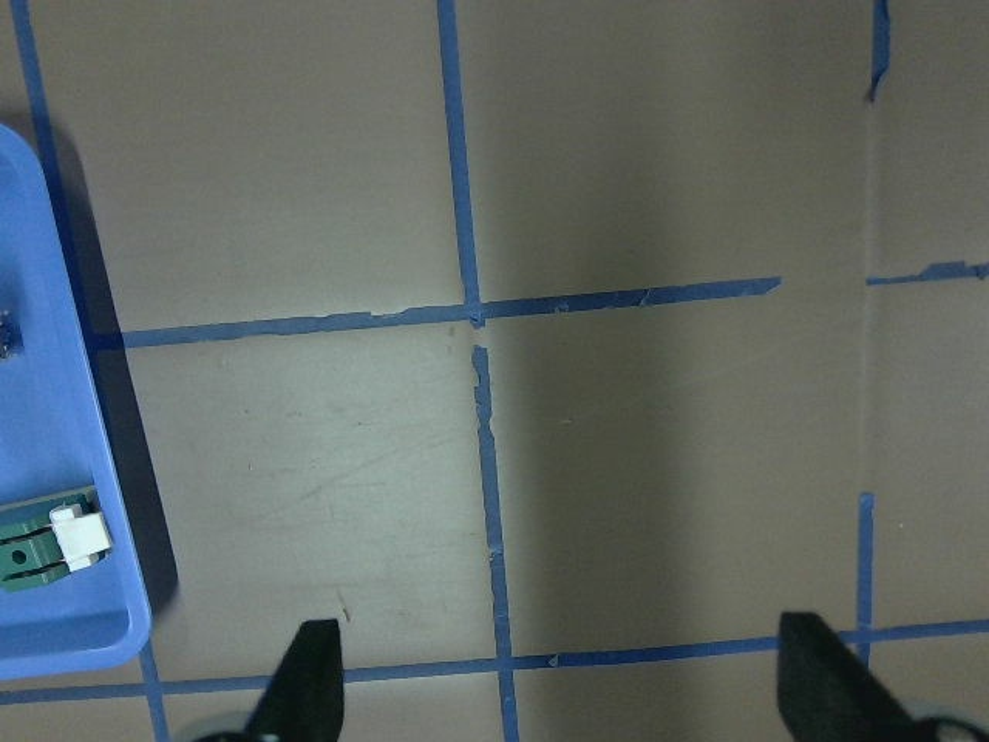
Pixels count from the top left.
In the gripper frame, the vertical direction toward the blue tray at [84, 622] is down.
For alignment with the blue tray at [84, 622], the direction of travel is left.
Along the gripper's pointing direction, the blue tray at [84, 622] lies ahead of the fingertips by 30.1 centimeters.
